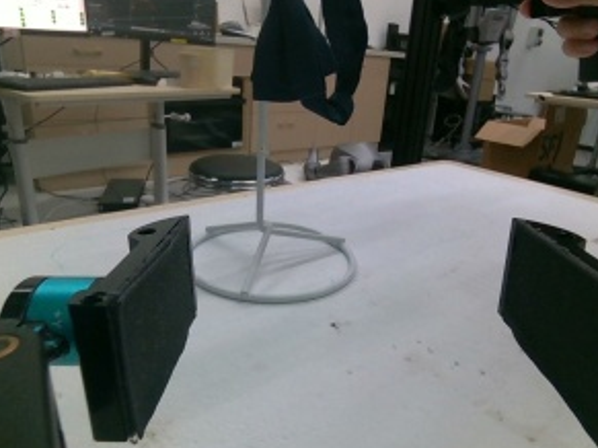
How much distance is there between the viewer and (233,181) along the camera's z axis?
1.38 metres

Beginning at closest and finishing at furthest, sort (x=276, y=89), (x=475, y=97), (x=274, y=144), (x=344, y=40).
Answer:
(x=276, y=89) → (x=344, y=40) → (x=274, y=144) → (x=475, y=97)

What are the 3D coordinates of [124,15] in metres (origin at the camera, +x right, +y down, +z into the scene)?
(-0.679, -0.811, 1.734)

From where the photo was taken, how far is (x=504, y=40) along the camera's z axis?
11.126 feet

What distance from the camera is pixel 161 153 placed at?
6.668 feet

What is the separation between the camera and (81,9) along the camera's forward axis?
1591mm

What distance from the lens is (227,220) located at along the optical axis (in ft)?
1.43

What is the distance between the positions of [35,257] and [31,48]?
2.27 meters

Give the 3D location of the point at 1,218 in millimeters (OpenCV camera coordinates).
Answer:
(-1286, -22, 1929)

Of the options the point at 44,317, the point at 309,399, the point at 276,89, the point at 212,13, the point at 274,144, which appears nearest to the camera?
the point at 44,317

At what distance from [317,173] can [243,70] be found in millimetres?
814

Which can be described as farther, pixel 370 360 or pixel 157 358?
pixel 370 360

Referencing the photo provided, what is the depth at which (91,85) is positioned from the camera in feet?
4.75

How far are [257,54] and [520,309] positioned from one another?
19.7 cm

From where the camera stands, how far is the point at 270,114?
309.7 cm

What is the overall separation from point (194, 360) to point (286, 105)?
3.04 metres

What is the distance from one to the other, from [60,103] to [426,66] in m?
1.18

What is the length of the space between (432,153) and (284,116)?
1.27 metres

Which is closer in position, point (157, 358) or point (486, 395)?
point (157, 358)

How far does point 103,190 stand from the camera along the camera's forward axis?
2.50 m

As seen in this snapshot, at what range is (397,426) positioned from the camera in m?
0.21

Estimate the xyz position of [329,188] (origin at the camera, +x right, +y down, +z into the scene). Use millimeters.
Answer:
(39, -45, 560)

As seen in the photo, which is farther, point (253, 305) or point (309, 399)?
point (253, 305)
